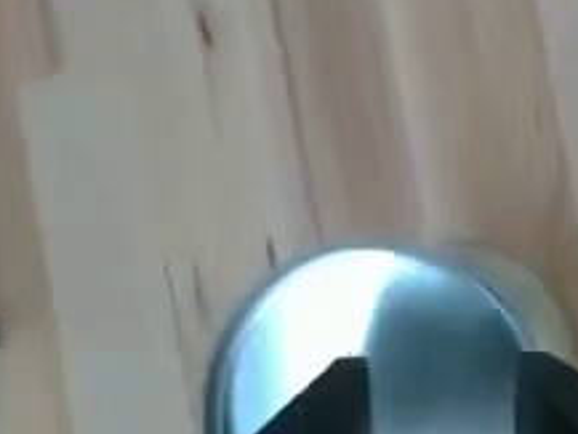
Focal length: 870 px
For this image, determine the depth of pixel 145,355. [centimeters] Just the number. 29.0
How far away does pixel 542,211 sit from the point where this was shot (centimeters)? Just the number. 24.5
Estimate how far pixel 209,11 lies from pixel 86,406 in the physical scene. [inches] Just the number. 5.4
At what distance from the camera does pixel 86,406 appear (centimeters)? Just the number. 29.8
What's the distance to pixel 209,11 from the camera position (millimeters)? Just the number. 283
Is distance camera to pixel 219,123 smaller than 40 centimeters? yes
